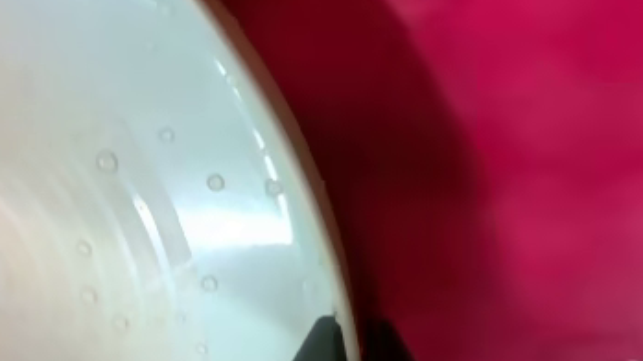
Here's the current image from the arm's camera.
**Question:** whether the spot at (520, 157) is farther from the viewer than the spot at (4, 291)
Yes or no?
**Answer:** No

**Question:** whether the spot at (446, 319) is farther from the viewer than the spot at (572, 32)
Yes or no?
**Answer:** Yes

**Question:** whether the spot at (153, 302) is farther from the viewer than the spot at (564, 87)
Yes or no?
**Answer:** Yes

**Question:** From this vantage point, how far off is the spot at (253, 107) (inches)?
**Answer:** I'd say 3.6in.

